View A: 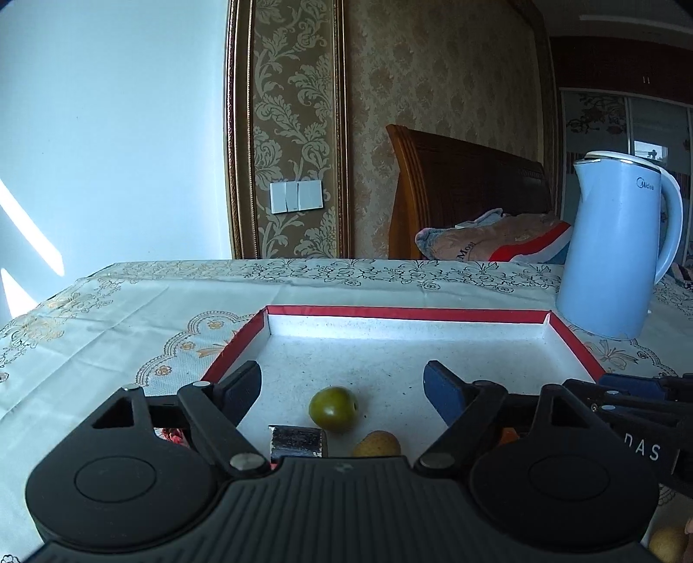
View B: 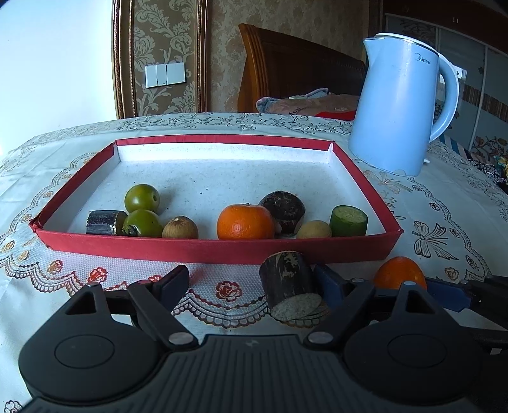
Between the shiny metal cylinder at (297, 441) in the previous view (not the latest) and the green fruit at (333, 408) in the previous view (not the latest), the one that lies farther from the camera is the green fruit.
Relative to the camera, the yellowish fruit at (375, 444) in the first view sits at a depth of 166 mm.
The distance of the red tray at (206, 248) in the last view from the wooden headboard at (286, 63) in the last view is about 1331 mm.
